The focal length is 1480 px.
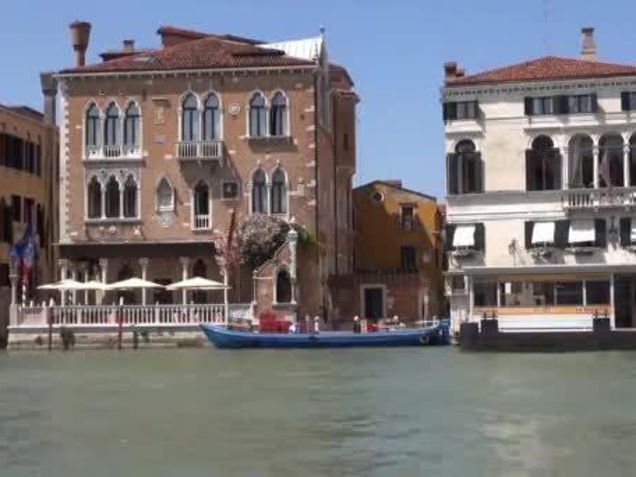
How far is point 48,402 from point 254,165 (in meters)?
23.9

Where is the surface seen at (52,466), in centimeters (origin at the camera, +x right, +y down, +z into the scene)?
(-273, 234, 1523)

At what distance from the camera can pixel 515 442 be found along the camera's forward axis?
16669mm

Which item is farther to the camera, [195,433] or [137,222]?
[137,222]

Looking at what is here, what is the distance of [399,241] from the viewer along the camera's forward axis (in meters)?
55.3

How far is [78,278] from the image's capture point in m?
46.4

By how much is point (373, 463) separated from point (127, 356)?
23.3 metres

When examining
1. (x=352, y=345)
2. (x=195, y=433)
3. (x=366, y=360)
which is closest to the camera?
(x=195, y=433)

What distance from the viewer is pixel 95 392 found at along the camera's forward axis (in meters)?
24.6

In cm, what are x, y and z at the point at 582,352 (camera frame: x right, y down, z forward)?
(645, 277, 3601)

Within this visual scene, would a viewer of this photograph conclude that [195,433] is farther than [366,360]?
No

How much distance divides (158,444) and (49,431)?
214 cm

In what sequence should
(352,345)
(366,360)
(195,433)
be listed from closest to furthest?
(195,433), (366,360), (352,345)

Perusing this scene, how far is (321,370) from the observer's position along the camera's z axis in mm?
30563

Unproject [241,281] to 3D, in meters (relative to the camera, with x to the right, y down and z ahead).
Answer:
(-2.35, 1.31, 45.68)

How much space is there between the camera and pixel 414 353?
3757 cm

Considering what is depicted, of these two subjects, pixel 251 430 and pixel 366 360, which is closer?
pixel 251 430

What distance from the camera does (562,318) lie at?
122 ft

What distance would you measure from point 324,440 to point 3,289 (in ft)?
111

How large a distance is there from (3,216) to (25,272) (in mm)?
5253

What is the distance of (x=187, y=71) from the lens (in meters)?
46.0

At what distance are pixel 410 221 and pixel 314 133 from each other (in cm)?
1051

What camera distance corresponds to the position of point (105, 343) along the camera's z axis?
139 ft
